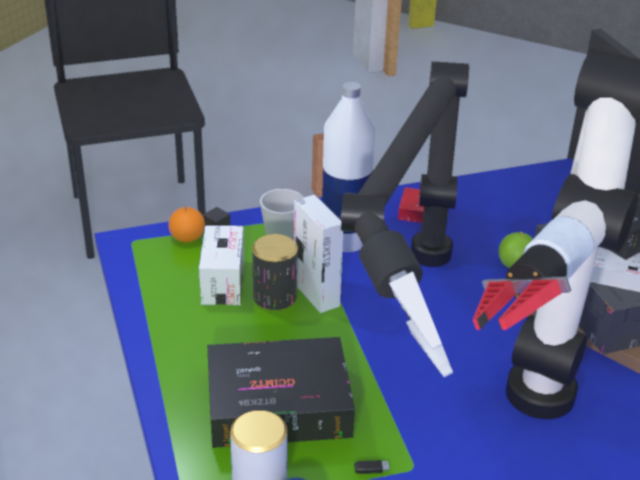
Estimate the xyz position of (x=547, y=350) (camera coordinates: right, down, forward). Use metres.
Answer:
(0.326, 0.158, 1.452)

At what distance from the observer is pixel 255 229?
1885mm

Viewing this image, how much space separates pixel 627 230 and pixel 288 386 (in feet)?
1.706

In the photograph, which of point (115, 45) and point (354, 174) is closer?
point (354, 174)

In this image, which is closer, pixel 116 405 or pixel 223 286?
pixel 223 286

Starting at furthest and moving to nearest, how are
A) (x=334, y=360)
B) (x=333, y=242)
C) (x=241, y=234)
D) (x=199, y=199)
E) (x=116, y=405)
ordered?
1. (x=199, y=199)
2. (x=116, y=405)
3. (x=241, y=234)
4. (x=333, y=242)
5. (x=334, y=360)

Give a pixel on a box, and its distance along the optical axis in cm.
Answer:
[222, 265], 166.5 cm

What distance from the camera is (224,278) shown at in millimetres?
1670

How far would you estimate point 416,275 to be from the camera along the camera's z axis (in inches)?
55.10

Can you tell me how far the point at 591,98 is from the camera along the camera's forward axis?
1292mm

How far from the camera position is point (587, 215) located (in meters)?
1.235

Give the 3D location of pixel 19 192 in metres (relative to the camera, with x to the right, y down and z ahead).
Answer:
(-1.090, -0.172, 3.681)

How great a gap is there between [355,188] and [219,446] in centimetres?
53.7

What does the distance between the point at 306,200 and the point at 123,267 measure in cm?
36.4

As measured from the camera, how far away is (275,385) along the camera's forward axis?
146.5 cm

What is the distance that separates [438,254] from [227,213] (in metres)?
0.393

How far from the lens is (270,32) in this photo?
191.73 inches

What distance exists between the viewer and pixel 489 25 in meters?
4.914
